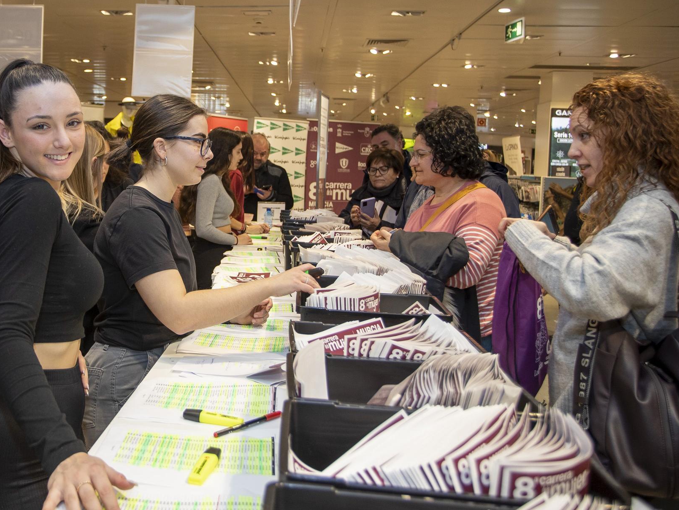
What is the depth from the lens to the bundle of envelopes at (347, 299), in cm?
150.0
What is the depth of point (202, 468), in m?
1.021
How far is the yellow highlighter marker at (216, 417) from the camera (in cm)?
121.5
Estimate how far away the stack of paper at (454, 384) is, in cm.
92.9
